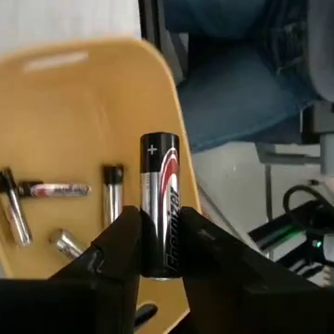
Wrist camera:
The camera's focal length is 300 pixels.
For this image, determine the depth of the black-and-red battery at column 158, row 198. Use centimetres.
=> 9.3 centimeters
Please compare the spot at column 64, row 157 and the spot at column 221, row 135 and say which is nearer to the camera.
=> the spot at column 64, row 157
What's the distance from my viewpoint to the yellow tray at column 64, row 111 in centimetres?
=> 18.2 centimeters
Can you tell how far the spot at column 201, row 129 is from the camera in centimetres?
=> 63.3 centimeters
